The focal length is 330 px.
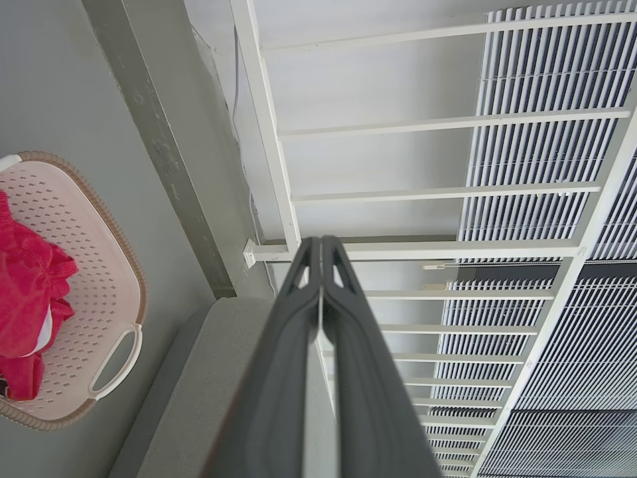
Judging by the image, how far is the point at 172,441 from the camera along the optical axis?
525 mm

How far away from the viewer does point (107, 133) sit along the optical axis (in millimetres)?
575

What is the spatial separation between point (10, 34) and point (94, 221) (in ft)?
0.962

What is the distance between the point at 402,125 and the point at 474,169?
244 millimetres

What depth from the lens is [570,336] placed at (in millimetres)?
1203

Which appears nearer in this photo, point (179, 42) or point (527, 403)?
point (179, 42)

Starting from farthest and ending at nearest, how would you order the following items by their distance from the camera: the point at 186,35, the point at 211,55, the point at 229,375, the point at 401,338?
the point at 401,338, the point at 211,55, the point at 186,35, the point at 229,375

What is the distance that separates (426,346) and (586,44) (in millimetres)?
1089

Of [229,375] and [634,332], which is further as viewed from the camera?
[634,332]

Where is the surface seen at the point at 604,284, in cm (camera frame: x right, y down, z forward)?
(94.6, 15.1, 105.9)

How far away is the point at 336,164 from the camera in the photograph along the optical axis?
1.076 meters

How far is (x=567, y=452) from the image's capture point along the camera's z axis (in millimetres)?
1670

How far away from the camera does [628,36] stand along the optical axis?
2.044ft

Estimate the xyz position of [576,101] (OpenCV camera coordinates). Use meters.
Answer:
(0.581, -0.309, 0.708)

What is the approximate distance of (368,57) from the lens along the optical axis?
0.868 m

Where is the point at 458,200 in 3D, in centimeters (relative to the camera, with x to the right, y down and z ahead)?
(46.0, -12.9, 107.1)

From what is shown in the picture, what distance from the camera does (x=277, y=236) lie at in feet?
4.045

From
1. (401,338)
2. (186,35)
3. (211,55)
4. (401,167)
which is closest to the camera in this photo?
(186,35)

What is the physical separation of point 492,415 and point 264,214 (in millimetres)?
1343

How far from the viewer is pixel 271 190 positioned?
1.124 metres

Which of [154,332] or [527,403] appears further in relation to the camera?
[527,403]

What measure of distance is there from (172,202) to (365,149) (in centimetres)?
60.4

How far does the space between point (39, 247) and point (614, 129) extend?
112.6 cm
